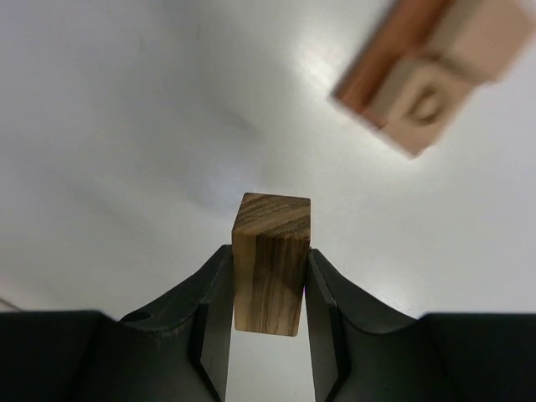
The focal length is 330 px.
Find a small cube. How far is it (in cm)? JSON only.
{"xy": [421, 95], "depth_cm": 17.5}
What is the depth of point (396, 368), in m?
0.046
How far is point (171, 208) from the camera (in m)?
0.231
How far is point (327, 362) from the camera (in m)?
0.082
